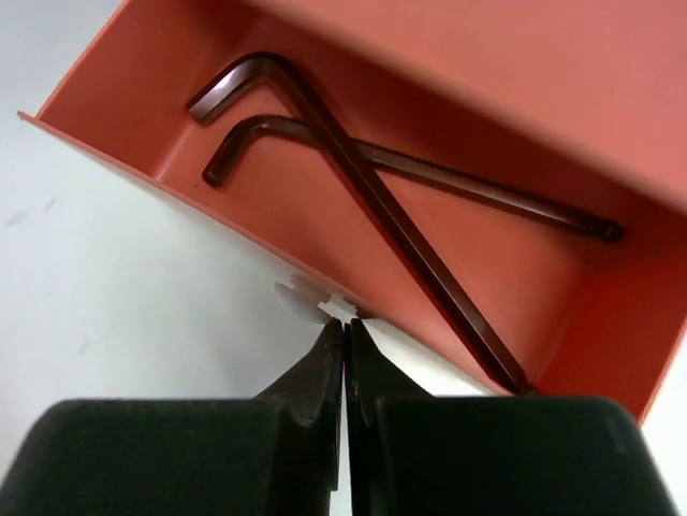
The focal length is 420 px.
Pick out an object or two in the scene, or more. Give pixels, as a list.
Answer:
- open orange-red drawer [279, 226]

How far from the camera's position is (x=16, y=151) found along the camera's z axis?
26.8 centimetres

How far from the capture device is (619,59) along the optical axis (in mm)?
109

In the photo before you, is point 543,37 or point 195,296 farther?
point 195,296

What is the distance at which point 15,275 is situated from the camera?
0.828 feet

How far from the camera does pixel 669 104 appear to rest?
0.106m

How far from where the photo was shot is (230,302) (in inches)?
9.60

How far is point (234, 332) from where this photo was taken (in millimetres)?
240

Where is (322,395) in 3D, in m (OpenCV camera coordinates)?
(-0.005, 0.026, 0.081)

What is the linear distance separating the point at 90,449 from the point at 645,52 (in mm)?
142

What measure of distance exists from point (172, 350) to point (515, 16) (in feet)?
0.743

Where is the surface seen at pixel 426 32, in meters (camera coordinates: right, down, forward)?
(0.021, -0.061, 0.112)

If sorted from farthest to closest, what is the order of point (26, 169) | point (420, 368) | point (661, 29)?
point (26, 169)
point (420, 368)
point (661, 29)

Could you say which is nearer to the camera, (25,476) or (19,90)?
(25,476)

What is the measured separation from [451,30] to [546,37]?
0.083 ft

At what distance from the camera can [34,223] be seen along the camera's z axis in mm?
258

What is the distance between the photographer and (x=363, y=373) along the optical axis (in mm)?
93

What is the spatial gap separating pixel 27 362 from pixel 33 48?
0.678ft
